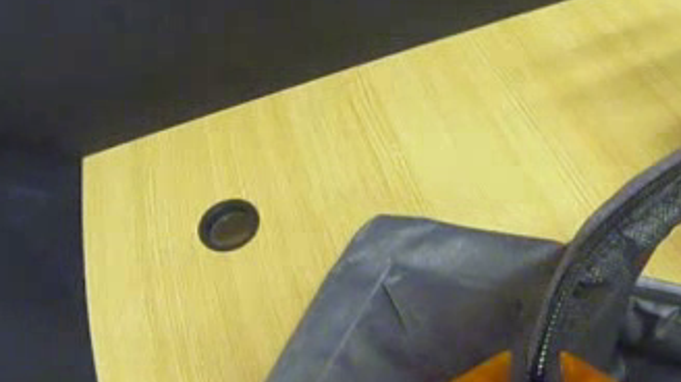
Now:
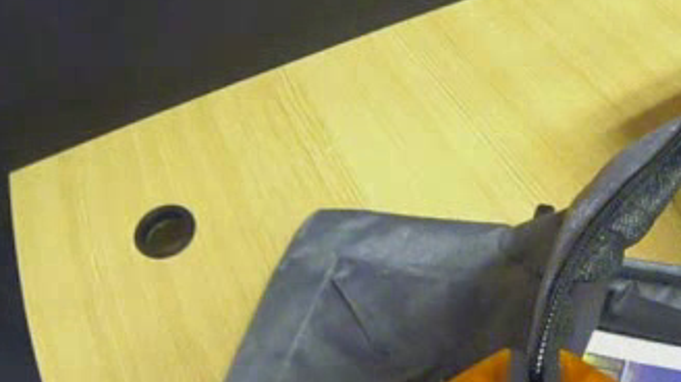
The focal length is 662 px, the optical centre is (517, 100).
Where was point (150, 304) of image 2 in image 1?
[207, 294]
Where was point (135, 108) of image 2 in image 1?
[209, 103]
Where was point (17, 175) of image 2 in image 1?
[90, 160]
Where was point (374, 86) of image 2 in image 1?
[447, 92]
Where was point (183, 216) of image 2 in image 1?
[248, 211]
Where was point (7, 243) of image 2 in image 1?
[74, 226]
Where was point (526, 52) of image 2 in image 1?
[601, 65]
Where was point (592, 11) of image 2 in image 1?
[672, 25]
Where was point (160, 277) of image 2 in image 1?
[220, 268]
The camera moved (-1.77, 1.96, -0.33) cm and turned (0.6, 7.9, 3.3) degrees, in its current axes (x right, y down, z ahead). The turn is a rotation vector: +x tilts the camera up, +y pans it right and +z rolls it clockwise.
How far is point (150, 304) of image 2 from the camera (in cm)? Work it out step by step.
Match in image 1: (207, 294)
Lens distortion: too large to triangulate
Estimated depth ≈ 44.0 cm
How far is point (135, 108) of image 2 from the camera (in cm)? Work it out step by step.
Match in image 1: (209, 103)
Lens distortion: too large to triangulate
Estimated depth ≈ 54.7 cm
